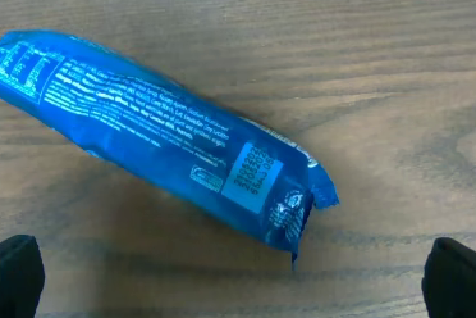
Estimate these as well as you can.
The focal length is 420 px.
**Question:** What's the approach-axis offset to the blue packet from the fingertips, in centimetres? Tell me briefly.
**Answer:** Close to 8.7 centimetres.

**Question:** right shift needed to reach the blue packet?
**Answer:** no

